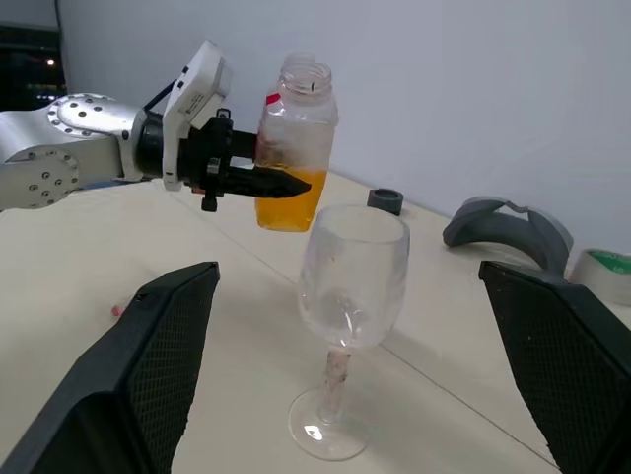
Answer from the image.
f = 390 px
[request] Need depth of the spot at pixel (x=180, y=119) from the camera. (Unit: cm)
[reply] About 27 cm
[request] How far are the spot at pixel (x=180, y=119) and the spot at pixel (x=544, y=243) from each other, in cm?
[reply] About 47 cm
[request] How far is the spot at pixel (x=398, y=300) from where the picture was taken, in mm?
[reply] About 231 mm
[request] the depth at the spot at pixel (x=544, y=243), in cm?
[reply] About 50 cm
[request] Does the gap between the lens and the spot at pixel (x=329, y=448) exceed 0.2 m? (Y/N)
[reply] Y
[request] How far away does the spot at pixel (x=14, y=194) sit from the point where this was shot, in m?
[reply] About 0.27 m
